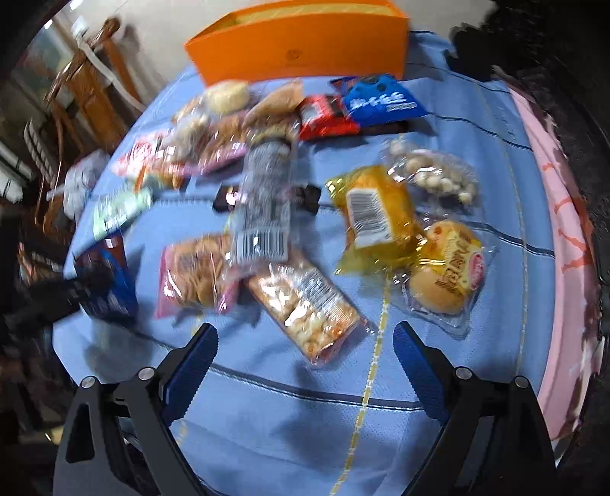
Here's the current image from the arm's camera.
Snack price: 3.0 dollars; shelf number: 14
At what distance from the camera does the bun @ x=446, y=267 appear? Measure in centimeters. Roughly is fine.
14
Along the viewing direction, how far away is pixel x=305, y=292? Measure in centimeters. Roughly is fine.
16
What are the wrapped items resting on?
A blue cloth
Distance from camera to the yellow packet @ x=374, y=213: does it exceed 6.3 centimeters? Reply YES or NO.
YES
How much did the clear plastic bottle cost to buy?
The photo can't tell that
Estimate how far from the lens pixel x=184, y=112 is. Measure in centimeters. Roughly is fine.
27
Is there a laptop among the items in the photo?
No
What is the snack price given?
3.0 dollars
